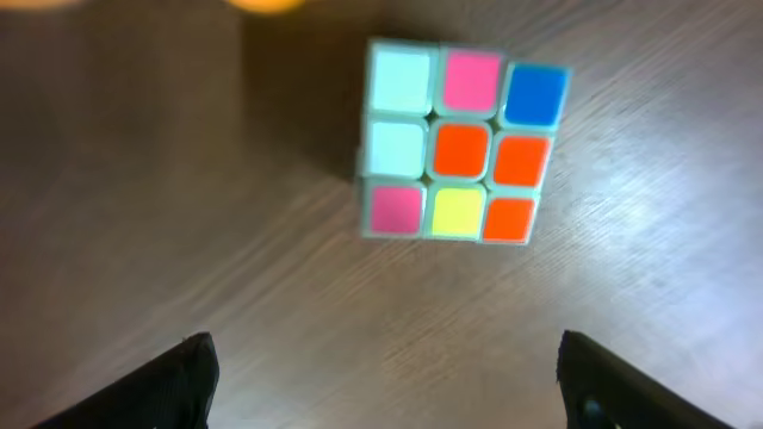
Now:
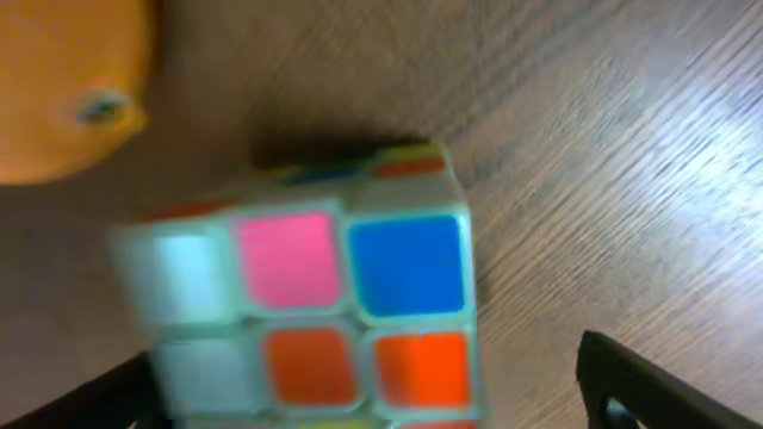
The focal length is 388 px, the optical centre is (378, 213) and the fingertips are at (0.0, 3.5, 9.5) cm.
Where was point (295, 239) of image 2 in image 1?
[479, 69]
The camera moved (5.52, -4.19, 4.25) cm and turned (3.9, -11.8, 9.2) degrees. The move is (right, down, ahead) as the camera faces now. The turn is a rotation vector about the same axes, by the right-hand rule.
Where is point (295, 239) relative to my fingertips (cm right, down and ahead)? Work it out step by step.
In image 1: (479, 69)
Lens distortion: small
Without the rotation = (479, 69) rotated by (-3.9, 11.8, -9.2) degrees = (542, 68)
Disparity in x = 542 − 295 = 247 px
Pixels from centre = 542 − 378 = 164 px
Depth = (focal length × move right − pixels from centre × move ahead) / disparity = (388 × 5.52 − 164 × 4.25) / 247 = (2141.76 − 697) / 247 = 1444.76 / 247 = 5.8 cm
Right of the camera = (x − centre x) × depth / focal length = (295 − 378) × 5.8 / 388 = -1.2 cm
Down from the camera = (y − centre y) × depth / focal length = (239 − 213) × 5.8 / 388 = 0.4 cm
From the fingertips = (right, down, depth) − fingertips = (-1.2, 0.4, 5.8) − (0.0, 3.5, 9.5) = (-1.2, -3.1, -3.7) cm
Between the fingers? no
